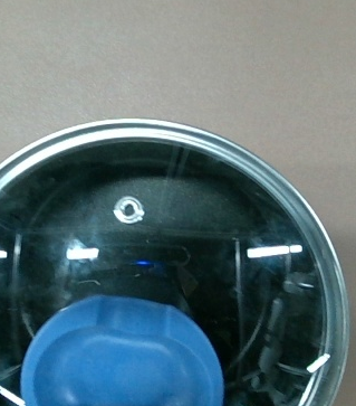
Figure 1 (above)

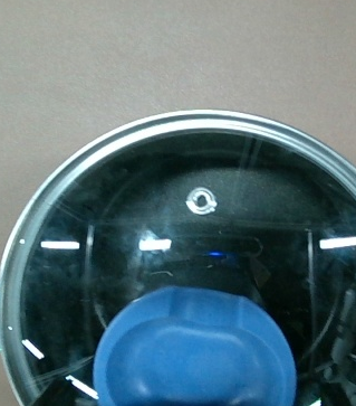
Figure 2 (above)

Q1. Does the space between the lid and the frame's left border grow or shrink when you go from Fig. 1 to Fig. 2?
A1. Grow.

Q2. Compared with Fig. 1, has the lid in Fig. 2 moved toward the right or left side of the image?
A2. Right.

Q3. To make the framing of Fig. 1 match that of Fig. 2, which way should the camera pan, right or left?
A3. Left.

